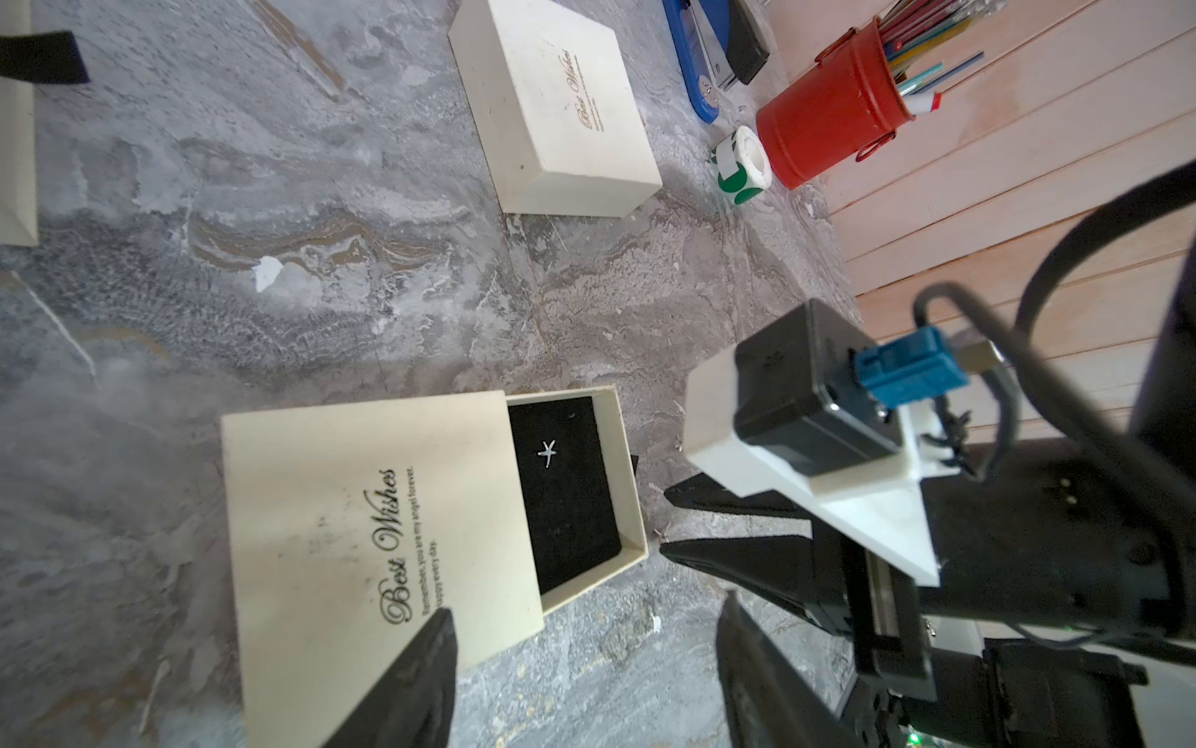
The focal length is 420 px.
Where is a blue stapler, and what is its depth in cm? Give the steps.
Location: (716, 32)
Opposite edges: (679, 63), (763, 40)
Size in pixels = √((763 − 679)² + (63 − 40)²) = 87 px
Real size ≈ 6.7 cm
Distance = focal length × real size / size in pixels = 420 × 6.7 / 87 = 32.3 cm
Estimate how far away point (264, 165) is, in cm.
14.9
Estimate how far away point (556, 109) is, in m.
0.20
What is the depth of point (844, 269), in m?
0.53
